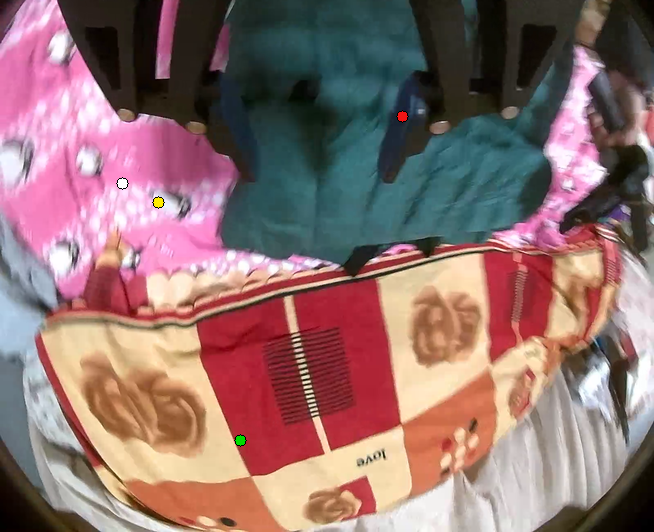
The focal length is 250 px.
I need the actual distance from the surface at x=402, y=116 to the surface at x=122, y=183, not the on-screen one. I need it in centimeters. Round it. 30 cm.
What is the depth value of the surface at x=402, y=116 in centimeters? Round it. 8 cm.
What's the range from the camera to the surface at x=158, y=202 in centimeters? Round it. 25 cm.
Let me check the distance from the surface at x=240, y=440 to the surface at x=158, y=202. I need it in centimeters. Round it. 34 cm.
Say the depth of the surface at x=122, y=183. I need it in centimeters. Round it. 22 cm.
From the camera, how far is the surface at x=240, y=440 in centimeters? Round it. 26 cm.
